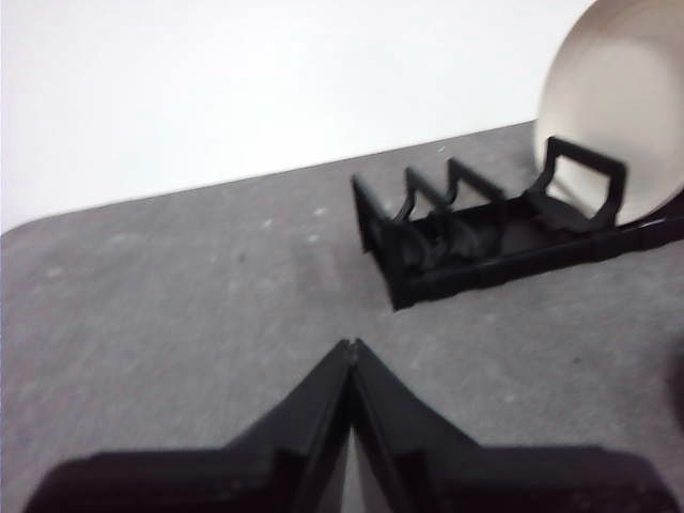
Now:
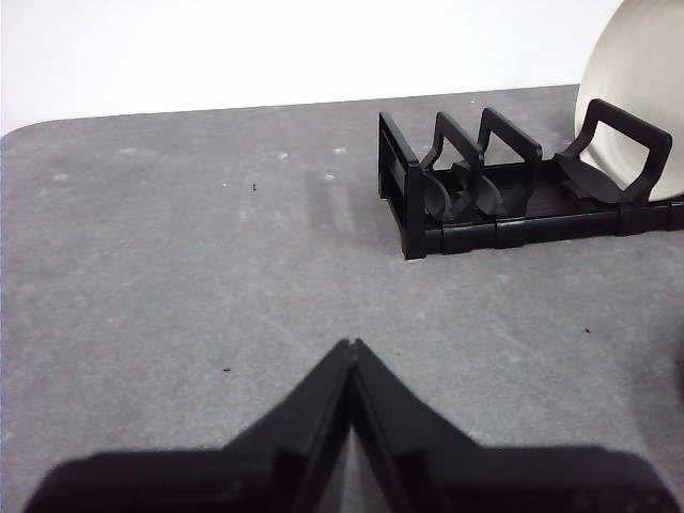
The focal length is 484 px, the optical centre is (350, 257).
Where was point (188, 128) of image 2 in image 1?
[174, 209]
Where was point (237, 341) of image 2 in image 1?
[238, 415]
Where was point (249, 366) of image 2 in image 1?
hidden
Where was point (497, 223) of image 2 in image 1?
[475, 265]
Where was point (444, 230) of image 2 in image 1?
[426, 278]
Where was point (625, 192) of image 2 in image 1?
[594, 220]
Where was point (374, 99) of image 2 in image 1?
[348, 159]
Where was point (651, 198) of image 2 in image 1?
[619, 222]
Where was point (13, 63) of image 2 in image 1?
[0, 168]
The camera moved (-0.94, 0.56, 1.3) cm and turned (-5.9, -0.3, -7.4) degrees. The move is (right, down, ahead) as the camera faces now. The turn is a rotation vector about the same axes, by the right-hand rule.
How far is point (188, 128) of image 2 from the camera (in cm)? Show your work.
In image 1: (174, 209)
Lens distortion: small
With the camera's turn undone = (174, 209) rotated by (5.9, 0.3, 7.4) degrees = (185, 136)
Parallax in y = 136 − 128 = 8 px, too small to triangulate
Estimated depth ≈ 66.2 cm
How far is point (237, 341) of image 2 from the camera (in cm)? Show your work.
In image 1: (238, 415)
Lens distortion: small
With the camera's turn undone = (238, 415) rotated by (5.9, 0.3, 7.4) degrees = (228, 346)
Parallax in x = 228 − 237 = -9 px, too small to triangulate
Estimated depth ≈ 31.2 cm
